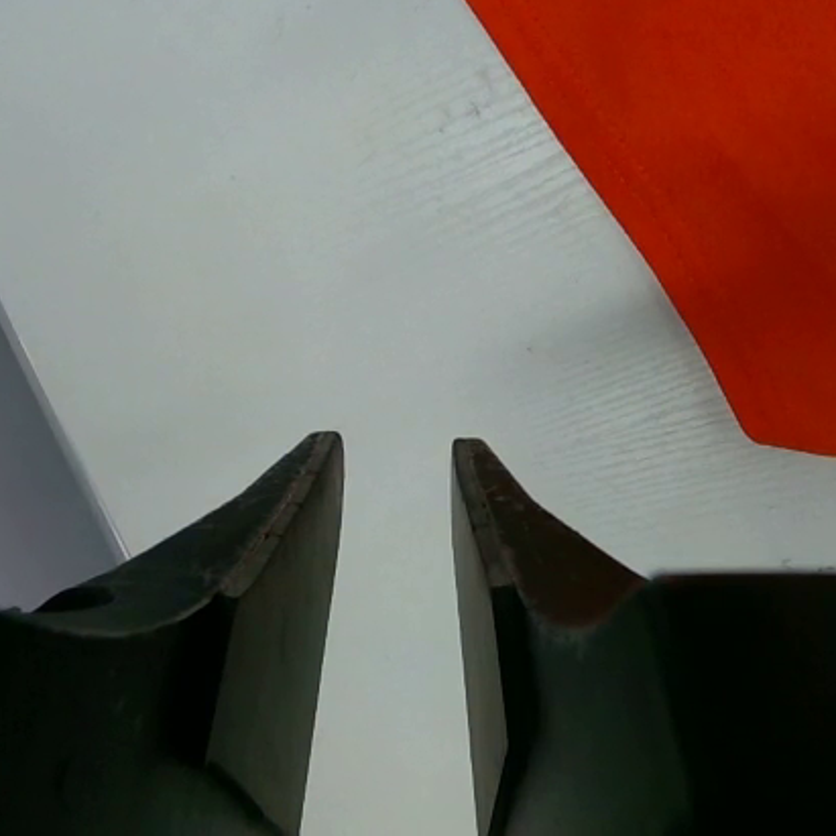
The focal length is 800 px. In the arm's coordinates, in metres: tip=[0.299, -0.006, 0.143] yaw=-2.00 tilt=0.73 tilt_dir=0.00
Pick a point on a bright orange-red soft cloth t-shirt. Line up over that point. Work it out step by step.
Bright orange-red soft cloth t-shirt: pixel (806, 68)
Going straight down, the gripper lands at: (546, 327)
Offset right in the image ≈ 0.072 m
Offset up in the image ≈ 0.079 m
Image right, in the arm's axes = (cos(yaw), sin(yaw)) = (cos(-2.00), sin(-2.00)) = (-0.416, -0.909)
Image up, in the arm's axes = (-sin(yaw), cos(yaw)) = (0.909, -0.416)
Move = offset right · image right + offset up · image up = 0.072 · (-0.416, -0.909) + 0.079 · (0.909, -0.416) = (0.042, -0.098) m
Goal = tip + move = (0.299, -0.006) + (0.042, -0.098) = (0.341, -0.104) m
Length of the move = √(0.042² + (-0.098)²) = 0.107 m
Lined up before moving (within 0.02 m)? 0.107 ≥ 0.02, so no
